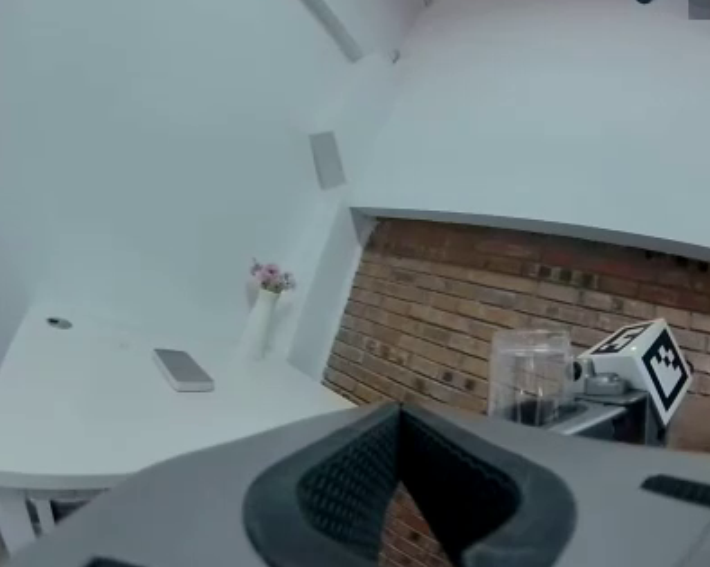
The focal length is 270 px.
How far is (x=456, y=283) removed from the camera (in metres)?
0.875

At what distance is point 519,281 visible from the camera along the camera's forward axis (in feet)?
2.453

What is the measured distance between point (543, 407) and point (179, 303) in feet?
3.153

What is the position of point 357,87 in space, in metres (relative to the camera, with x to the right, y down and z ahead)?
(-0.012, -0.785, 0.951)

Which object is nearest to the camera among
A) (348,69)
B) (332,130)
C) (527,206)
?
(527,206)

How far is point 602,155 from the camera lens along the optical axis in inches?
20.97

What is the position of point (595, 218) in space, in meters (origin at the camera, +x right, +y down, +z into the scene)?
(0.616, -0.170, 0.528)

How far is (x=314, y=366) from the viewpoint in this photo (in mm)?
1087

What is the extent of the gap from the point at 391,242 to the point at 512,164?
1.770 ft

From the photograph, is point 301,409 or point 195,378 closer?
point 195,378

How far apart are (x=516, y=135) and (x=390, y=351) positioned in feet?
2.827

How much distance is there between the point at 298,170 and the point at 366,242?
15.96 inches

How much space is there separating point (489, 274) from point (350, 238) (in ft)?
1.859

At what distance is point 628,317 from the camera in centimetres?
53.0

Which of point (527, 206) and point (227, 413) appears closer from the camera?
point (227, 413)

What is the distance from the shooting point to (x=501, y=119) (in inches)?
29.43

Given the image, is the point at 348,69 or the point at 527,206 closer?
the point at 527,206

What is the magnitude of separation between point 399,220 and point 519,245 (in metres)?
0.491

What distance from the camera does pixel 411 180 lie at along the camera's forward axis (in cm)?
90.5

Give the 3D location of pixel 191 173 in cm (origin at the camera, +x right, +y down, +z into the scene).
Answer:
(-51.1, -33.2, 76.5)

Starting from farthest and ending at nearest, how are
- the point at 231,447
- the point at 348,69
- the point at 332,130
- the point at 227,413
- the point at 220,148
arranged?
1. the point at 348,69
2. the point at 332,130
3. the point at 220,148
4. the point at 227,413
5. the point at 231,447

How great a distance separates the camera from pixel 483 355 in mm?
763

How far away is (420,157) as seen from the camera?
35.71 inches
